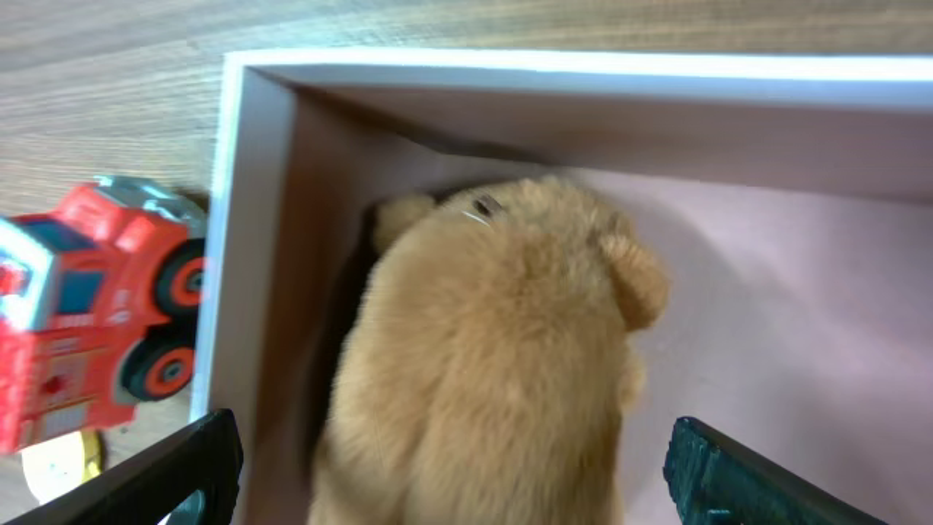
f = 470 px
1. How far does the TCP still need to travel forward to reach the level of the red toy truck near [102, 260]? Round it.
Approx. 3 inches
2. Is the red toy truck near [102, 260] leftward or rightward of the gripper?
Left
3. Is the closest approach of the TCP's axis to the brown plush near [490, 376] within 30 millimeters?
Yes
